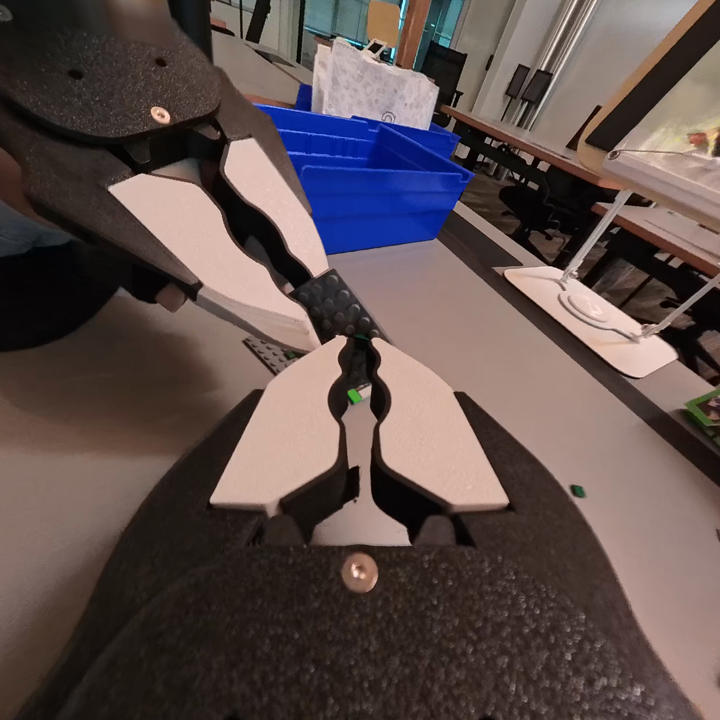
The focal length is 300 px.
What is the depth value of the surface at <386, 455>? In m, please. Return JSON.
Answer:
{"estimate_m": 0.074}
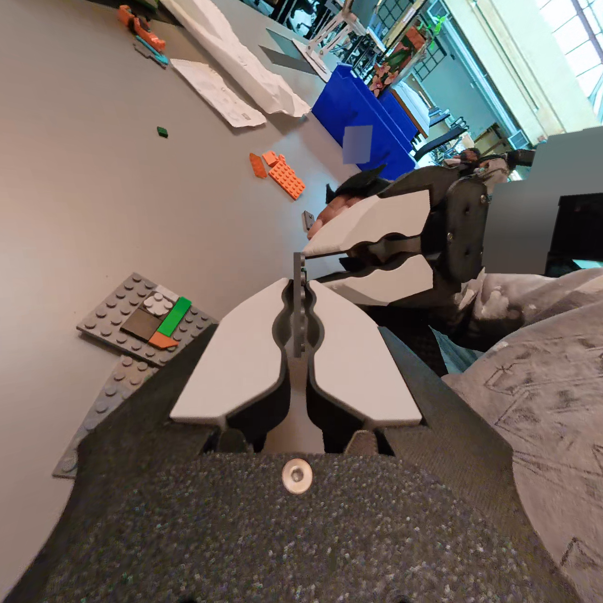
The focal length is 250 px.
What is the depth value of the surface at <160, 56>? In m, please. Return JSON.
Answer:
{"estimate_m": 0.290}
